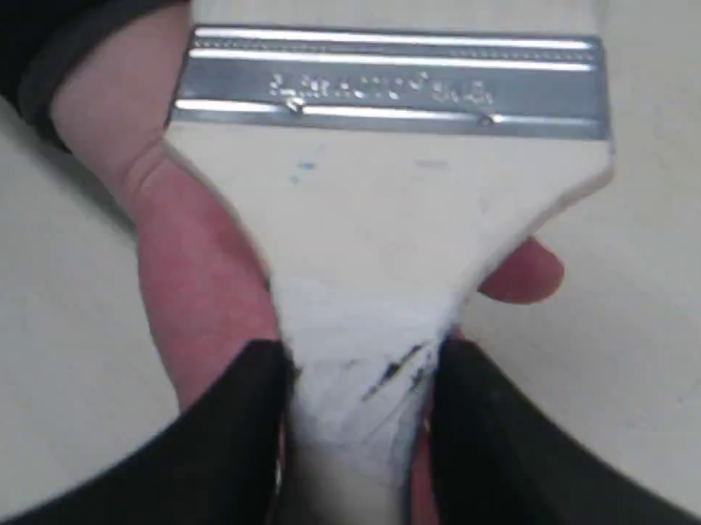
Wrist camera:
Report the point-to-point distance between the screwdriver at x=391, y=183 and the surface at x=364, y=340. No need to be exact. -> No screwdriver in view, so I can't say.
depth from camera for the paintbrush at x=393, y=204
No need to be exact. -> Around 11 centimeters.
